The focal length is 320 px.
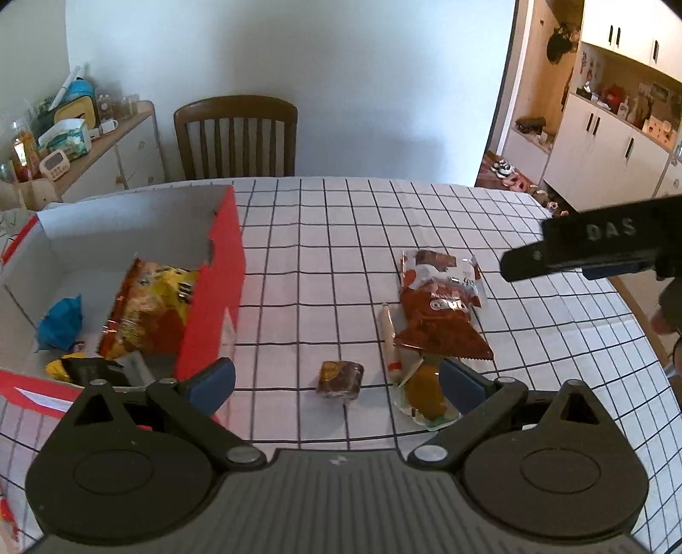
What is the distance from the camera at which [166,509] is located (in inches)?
1.50

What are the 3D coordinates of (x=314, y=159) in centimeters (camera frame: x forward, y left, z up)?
(110.9, 8.4, 45.8)

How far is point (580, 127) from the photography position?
153.2 cm

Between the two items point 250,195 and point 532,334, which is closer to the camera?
point 532,334

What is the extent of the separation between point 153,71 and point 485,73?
3.841ft

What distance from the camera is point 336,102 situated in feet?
3.143

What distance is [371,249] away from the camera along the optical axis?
389 mm

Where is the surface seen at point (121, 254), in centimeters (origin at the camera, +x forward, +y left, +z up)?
(31.4, 25.5, 3.5)

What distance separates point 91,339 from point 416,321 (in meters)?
0.327

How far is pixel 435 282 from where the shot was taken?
0.315 metres

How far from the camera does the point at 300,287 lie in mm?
337

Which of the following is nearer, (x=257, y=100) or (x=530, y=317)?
(x=530, y=317)

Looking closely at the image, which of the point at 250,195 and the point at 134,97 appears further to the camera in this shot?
the point at 134,97

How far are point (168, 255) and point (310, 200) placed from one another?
0.222 meters

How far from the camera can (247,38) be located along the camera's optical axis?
2.475 ft

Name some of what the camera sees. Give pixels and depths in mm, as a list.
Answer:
- brown candy (340, 380): 234 mm
- box (213, 294): 221 mm

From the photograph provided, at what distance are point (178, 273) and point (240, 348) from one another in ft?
0.309

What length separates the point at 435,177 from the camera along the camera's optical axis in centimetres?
121.2
